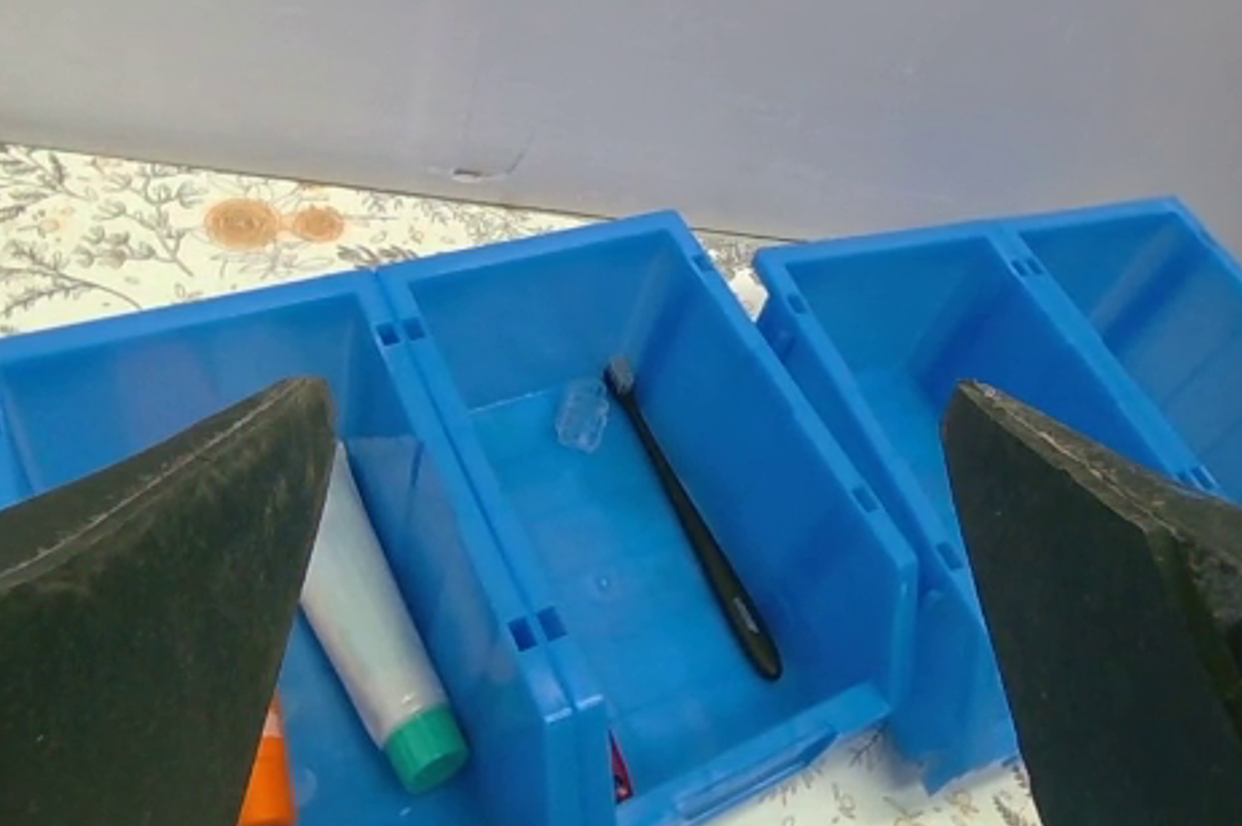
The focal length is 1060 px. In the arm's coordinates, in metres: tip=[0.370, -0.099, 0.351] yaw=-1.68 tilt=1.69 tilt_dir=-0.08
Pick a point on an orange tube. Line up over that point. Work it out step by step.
Orange tube: pixel (269, 808)
Where the gripper would land: below the picture
Offset right in the picture ≈ -0.054 m
Offset up in the picture ≈ 0.043 m
Picture right, in the arm's axes = (cos(yaw), sin(yaw)) = (cos(-1.68), sin(-1.68)) = (-0.109, -0.994)
Picture up, in the arm's axes = (-sin(yaw), cos(yaw)) = (0.994, -0.109)
Move = offset right * picture right + offset up * picture up = -0.054 * (-0.109, -0.994) + 0.043 * (0.994, -0.109) = (0.049, 0.049) m
Goal = tip + move = (0.370, -0.099) + (0.049, 0.049) = (0.419, -0.050) m
Length of the move = sqrt(0.049^2 + 0.049^2) = 0.069 m
Already lined up (within 0.02 m)? 0.069 >= 0.02, so no
